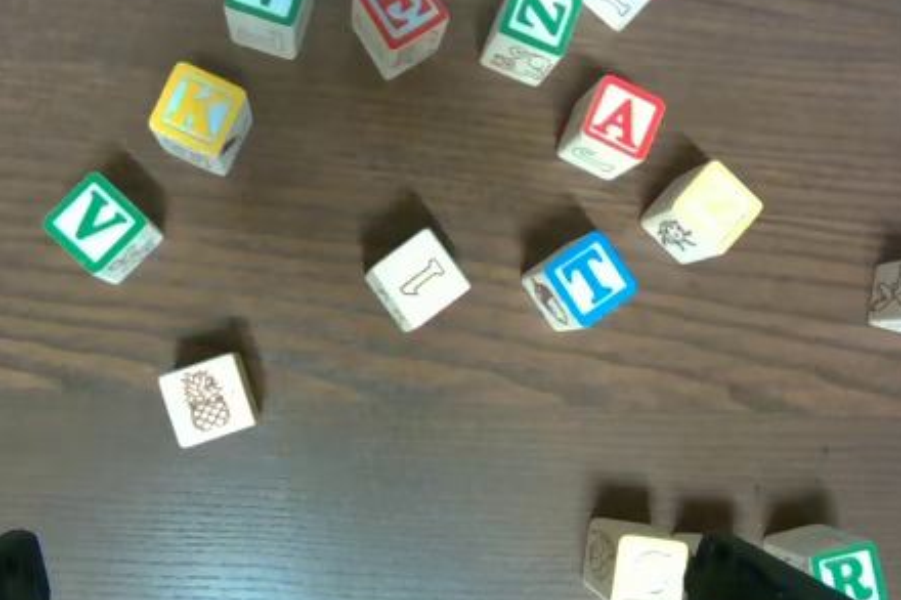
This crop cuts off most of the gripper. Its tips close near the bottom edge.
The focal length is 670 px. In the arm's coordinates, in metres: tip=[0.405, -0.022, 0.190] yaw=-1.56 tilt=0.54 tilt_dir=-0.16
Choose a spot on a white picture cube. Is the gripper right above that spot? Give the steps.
White picture cube: at (418, 281)
Spot straight below the gripper: (314, 446)
Gap right in the image ≈ 0.040 m
Gap up in the image ≈ 0.069 m
Image right, in the arm's axes = (cos(yaw), sin(yaw)) = (cos(-1.56), sin(-1.56)) = (0.011, -1.000)
Image up, in the arm's axes = (-sin(yaw), cos(yaw)) = (1.000, 0.011)
Move = gap right · image right + gap up · image up = 0.040 · (0.011, -1.000) + 0.069 · (1.000, 0.011) = (0.069, -0.039) m
New position = tip + move = (0.405, -0.022) + (0.069, -0.039) = (0.474, -0.061) m
Distance to move = √(0.069² + (-0.039)²) = 0.079 m
Lined up (within 0.02 m)? 0.079 ≥ 0.02, so no
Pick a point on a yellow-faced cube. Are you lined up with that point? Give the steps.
Yellow-faced cube: at (705, 211)
Spot straight below the gripper: (314, 446)
Gap right in the image ≈ 0.161 m
Gap up in the image ≈ 0.100 m
Image right, in the arm's axes = (cos(yaw), sin(yaw)) = (cos(-1.56), sin(-1.56)) = (0.011, -1.000)
Image up, in the arm's axes = (-sin(yaw), cos(yaw)) = (1.000, 0.011)
Move = gap right · image right + gap up · image up = 0.161 · (0.011, -1.000) + 0.100 · (1.000, 0.011) = (0.102, -0.160) m
New position = tip + move = (0.405, -0.022) + (0.102, -0.160) = (0.507, -0.182) m
Distance to move = √(0.102² + (-0.160)²) = 0.190 m
Lined up (within 0.02 m)? 0.190 ≥ 0.02, so no
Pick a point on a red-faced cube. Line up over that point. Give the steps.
Red-faced cube: at (617, 113)
Spot straight below the gripper: (314, 446)
Gap right in the image ≈ 0.124 m
Gap up in the image ≈ 0.141 m
Image right, in the arm's axes = (cos(yaw), sin(yaw)) = (cos(-1.56), sin(-1.56)) = (0.011, -1.000)
Image up, in the arm's axes = (-sin(yaw), cos(yaw)) = (1.000, 0.011)
Move = gap right · image right + gap up · image up = 0.124 · (0.011, -1.000) + 0.141 · (1.000, 0.011) = (0.142, -0.122) m
New position = tip + move = (0.405, -0.022) + (0.142, -0.122) = (0.547, -0.144) m
Distance to move = √(0.142² + (-0.122)²) = 0.187 m
Lined up already (within 0.02 m)? 0.187 ≥ 0.02, so no
